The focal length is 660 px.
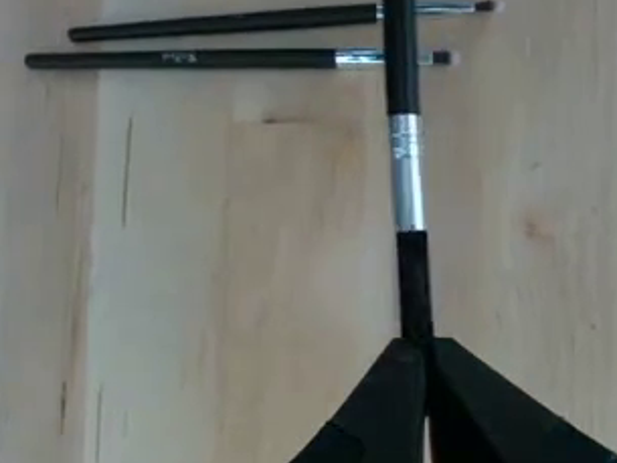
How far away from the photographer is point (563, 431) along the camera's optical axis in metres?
0.07

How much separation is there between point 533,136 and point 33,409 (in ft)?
0.61

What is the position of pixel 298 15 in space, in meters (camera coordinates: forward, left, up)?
(0.217, 0.003, 0.070)

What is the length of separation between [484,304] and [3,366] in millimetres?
160

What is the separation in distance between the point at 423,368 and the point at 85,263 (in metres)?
0.16

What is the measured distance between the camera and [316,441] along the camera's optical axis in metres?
0.07

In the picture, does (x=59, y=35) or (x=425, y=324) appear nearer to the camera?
(x=425, y=324)

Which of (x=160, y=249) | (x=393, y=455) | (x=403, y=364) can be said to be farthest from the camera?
(x=160, y=249)

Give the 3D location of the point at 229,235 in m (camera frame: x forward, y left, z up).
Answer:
(0.217, 0.025, -0.001)

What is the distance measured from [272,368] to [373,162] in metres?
0.07

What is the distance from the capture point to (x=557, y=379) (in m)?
0.19

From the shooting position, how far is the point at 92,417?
0.719 ft

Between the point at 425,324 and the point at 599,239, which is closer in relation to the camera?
the point at 425,324

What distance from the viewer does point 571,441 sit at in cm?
6.7

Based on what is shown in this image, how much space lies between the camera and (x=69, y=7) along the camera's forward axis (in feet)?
0.77

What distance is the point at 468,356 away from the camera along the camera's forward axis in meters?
0.09

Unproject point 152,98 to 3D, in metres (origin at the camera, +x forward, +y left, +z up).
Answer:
(0.226, 0.051, 0.044)

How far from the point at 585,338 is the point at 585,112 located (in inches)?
2.78

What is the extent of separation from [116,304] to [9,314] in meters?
0.04

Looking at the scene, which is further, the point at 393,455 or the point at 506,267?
the point at 506,267

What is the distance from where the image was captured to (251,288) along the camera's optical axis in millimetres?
214

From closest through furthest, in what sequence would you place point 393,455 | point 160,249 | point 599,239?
point 393,455
point 599,239
point 160,249

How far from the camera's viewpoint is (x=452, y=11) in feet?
0.68
